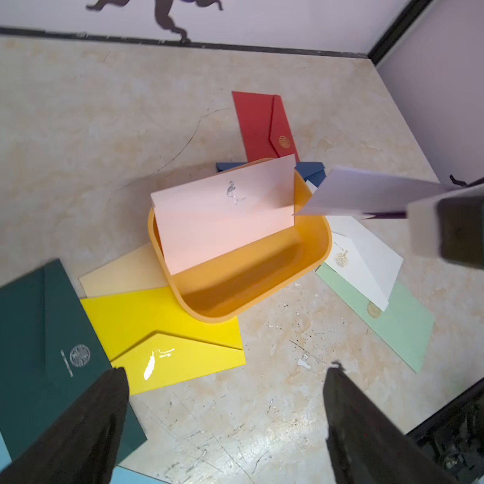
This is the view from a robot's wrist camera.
In a copy of this image mirrored top-to-bottom, is the pink envelope seen at [220, 212] to the left or right of the dark green envelope seen at [39, 358]?
=> Right
Sweeping your gaze from the left side of the picture, which of the dark green envelope seen at [39, 358] or the pink envelope seen at [220, 212] would you notice later?
=> The pink envelope
